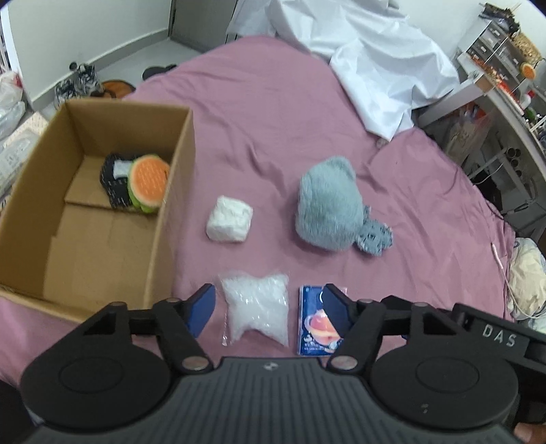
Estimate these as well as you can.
**In top-left-origin pixel coordinates, would checking whether the y of the blue tissue pack exceeds the y of the grey furry plush return true?**
Yes

**If the camera pans steadily, which direction, left or right, keeps the cardboard box at pixel (177, 164) in view the longest?**
Left

**To approach the grey furry plush from the side facing the white wad, do I come in from the right or left, in the camera view?**
Left

**Suppose the arm on whichever side of the frame is closer handles the cardboard box at pixel (177, 164). Is that the left-side arm?**
Yes

**To guard the blue tissue pack against a sideways collision with the white wad, on which side of the blue tissue pack should a bumper go, left or right?**
Left

